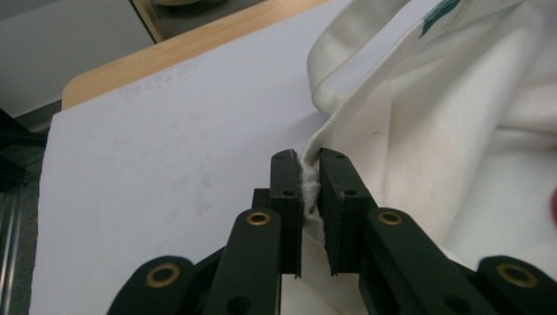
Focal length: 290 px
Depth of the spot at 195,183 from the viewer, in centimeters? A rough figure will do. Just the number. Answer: 29
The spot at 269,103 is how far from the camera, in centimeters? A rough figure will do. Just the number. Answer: 28
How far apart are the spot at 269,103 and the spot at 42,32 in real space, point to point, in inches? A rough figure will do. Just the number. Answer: 44
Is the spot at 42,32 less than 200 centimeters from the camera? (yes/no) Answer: yes
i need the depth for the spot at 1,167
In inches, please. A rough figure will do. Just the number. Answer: 46
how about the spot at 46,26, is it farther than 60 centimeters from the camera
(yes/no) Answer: yes
